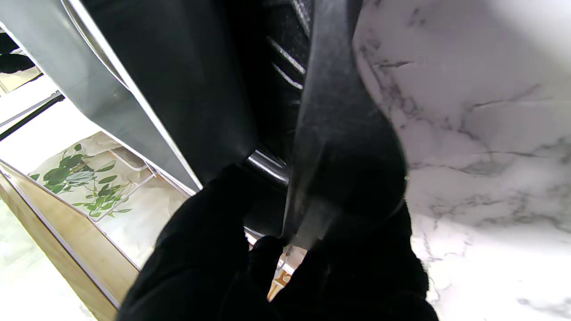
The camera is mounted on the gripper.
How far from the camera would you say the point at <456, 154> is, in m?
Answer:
0.111 metres.
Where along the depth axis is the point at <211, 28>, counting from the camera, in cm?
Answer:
12.3 centimetres.
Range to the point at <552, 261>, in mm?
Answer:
116 millimetres.
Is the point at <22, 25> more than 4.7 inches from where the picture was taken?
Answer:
Yep.
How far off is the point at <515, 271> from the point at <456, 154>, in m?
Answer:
0.086 metres.
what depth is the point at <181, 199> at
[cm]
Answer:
82.5 centimetres.
